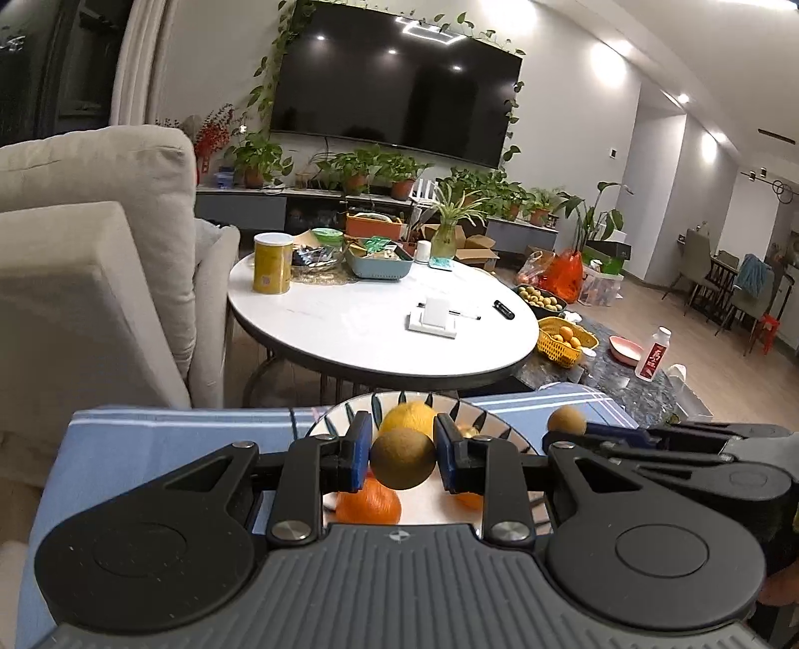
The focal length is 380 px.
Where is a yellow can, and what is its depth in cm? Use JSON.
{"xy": [273, 246], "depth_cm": 72.7}
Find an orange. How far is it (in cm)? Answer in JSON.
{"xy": [375, 505], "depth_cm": 20.2}
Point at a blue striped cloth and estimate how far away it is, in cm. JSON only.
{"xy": [112, 449], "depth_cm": 21.6}
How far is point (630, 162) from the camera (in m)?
3.193
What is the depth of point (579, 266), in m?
2.370
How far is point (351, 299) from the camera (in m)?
0.818
